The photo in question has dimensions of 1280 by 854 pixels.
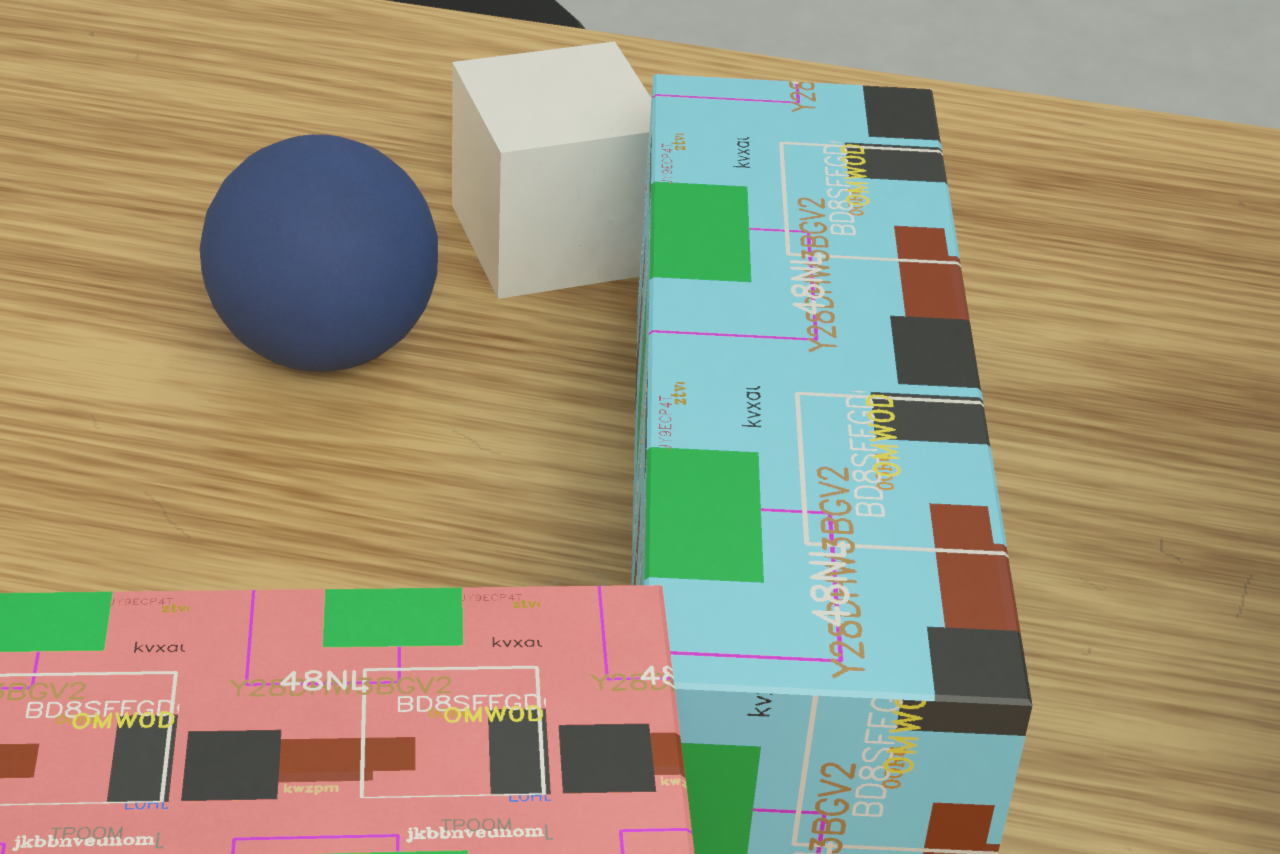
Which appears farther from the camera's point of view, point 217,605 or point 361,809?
point 217,605

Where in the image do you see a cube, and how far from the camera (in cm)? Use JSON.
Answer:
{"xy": [551, 166], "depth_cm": 57.0}

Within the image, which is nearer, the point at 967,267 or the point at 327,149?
the point at 327,149

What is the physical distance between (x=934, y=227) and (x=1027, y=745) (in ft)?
0.374

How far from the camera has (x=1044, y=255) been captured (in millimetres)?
619

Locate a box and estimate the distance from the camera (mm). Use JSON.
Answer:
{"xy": [820, 476], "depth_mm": 438}

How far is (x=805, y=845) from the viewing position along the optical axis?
1.375 ft

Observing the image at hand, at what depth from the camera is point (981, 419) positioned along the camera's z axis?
454 mm

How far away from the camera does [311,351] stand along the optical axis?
0.538 m

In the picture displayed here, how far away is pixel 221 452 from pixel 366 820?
0.231m

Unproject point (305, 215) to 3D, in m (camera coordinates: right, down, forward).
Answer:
(-0.076, -0.048, 0.526)

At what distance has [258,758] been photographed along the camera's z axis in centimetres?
32.8

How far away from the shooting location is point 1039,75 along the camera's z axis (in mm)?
2376

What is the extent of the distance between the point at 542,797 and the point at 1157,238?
14.02 inches

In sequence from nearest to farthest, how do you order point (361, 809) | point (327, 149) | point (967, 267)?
point (361, 809)
point (327, 149)
point (967, 267)

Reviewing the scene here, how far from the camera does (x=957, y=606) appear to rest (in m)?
0.412

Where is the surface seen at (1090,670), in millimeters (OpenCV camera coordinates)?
(97, 53, 498)

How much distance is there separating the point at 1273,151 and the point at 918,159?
186 mm

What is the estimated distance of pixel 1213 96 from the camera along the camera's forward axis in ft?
7.751
